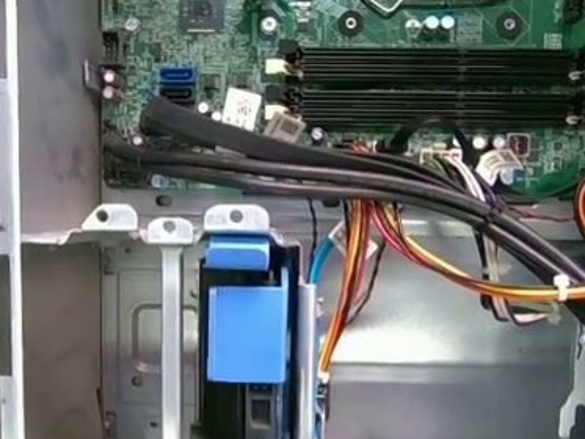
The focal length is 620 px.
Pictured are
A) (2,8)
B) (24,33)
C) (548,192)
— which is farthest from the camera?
(548,192)

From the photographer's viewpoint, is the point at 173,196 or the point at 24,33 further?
the point at 173,196

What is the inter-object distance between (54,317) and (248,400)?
0.116 meters

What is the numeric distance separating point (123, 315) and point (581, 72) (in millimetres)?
252

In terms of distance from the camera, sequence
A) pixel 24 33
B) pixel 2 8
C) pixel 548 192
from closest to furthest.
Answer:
pixel 2 8 → pixel 24 33 → pixel 548 192

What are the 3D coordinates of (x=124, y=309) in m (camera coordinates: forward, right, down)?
(0.319, -0.088, 0.048)

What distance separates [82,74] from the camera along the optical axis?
11.12 inches

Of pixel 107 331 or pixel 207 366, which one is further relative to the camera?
pixel 107 331

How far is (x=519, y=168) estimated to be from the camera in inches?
11.48

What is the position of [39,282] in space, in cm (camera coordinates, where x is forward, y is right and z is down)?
(23.2, -9.7, 2.4)

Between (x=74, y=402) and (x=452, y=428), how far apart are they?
193mm

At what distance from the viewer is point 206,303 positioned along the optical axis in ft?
0.550

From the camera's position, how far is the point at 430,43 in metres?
0.309

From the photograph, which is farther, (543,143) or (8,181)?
(543,143)

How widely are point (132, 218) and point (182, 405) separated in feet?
0.179

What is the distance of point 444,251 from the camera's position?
1.066 feet

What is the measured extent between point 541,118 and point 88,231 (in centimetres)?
22.7

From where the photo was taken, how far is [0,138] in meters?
0.155

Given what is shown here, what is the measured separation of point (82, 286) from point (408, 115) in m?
0.174

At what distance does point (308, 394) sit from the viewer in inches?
6.95

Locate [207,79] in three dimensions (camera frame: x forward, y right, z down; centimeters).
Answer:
(30.4, -4.1, -6.7)

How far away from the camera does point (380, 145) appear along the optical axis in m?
0.292

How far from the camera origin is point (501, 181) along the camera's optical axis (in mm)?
304
